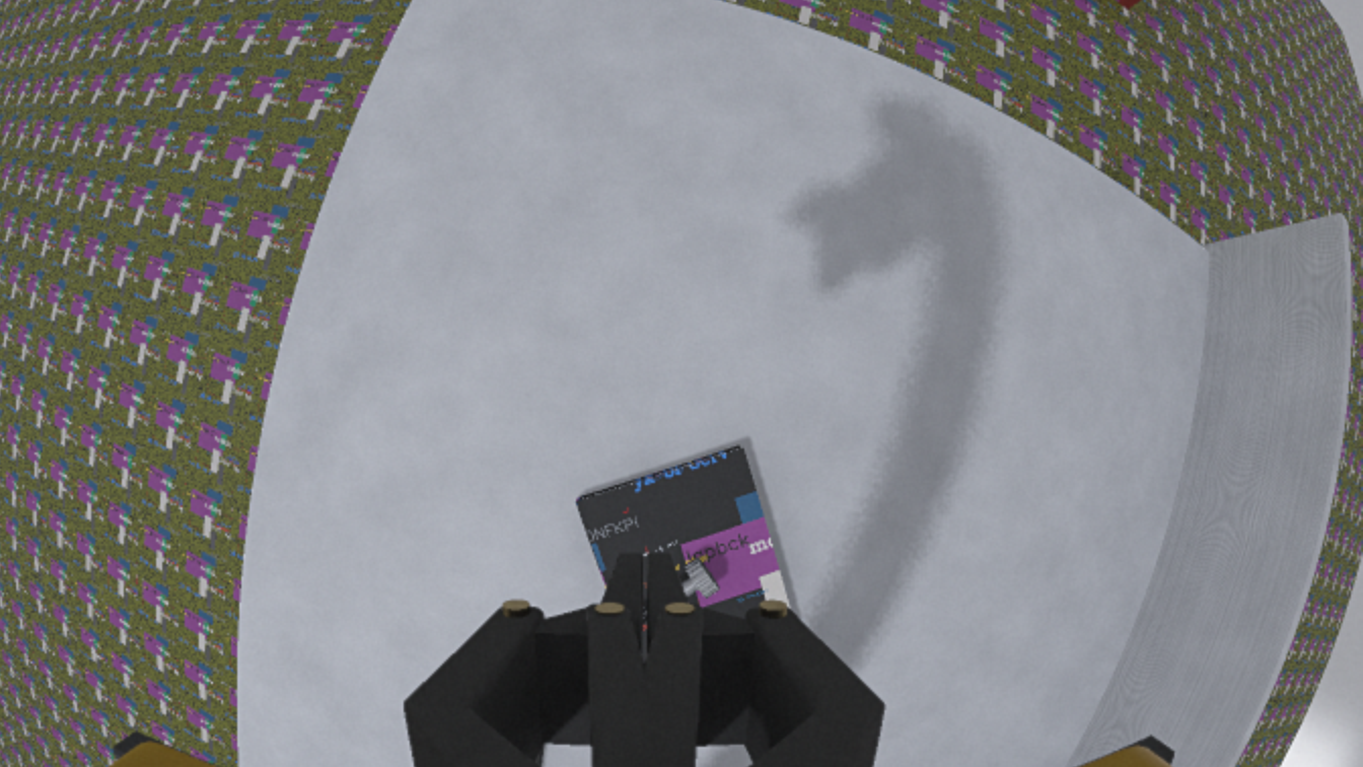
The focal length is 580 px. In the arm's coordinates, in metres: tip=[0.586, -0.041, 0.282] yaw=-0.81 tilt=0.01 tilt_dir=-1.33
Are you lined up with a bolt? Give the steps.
Bolt: pixel (696, 581)
Spot straight below the gripper: (640, 449)
Offset right in the image ≈ 0.039 m
Offset up in the image ≈ -0.087 m
Image right, in the arm's axes = (cos(yaw), sin(yaw)) = (cos(-0.81), sin(-0.81)) = (0.689, -0.724)
Image up, in the arm's axes = (-sin(yaw), cos(yaw)) = (0.724, 0.689)
Move = offset right × image right + offset up × image up = 0.039 × (0.689, -0.724) + (-0.087) × (0.724, 0.689) = (-0.036, -0.088) m
Goal = tip + move = (0.586, -0.041) + (-0.036, -0.088) = (0.550, -0.129) m
Distance to move = √((-0.036)² + (-0.088)²) = 0.095 m
Lined up (within 0.02 m)? 0.095 ≥ 0.02, so no
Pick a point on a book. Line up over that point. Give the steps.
Book: pixel (690, 526)
Spot straight below the gripper: (640, 449)
Offset right in the image ≈ 0.037 m
Offset up in the image ≈ -0.054 m
Image right, in the arm's axes = (cos(yaw), sin(yaw)) = (cos(-0.81), sin(-0.81)) = (0.689, -0.724)
Image up, in the arm's axes = (-sin(yaw), cos(yaw)) = (0.724, 0.689)
Move = offset right × image right + offset up × image up = 0.037 × (0.689, -0.724) + (-0.054) × (0.724, 0.689) = (-0.014, -0.064) m
Goal = tip + move = (0.586, -0.041) + (-0.014, -0.064) = (0.572, -0.105) m
Distance to move = √((-0.014)² + (-0.064)²) = 0.066 m
Already lined up (within 0.02 m)? 0.066 ≥ 0.02, so no
